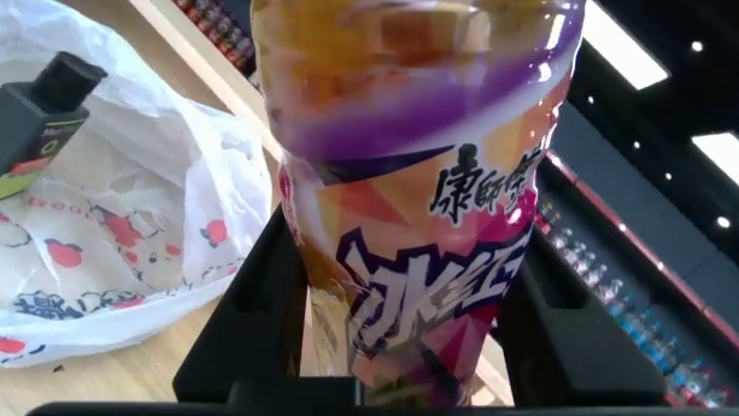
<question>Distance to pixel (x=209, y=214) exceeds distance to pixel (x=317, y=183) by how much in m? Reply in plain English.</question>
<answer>It's 0.278 m deeper.</answer>
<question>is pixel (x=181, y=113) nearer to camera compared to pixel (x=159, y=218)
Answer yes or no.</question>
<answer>Yes</answer>
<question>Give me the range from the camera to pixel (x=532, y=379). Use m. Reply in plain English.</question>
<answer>Estimated at 0.081 m.</answer>
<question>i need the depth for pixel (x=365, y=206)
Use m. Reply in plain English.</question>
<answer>Estimated at 0.070 m.</answer>
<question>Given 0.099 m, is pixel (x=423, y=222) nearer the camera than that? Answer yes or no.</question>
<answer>Yes</answer>
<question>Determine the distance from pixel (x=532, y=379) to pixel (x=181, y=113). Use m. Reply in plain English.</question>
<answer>Approximately 0.345 m.</answer>
